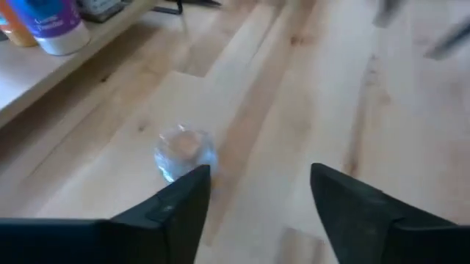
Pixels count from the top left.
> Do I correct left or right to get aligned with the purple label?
left
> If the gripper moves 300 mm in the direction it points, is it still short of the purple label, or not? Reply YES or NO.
NO
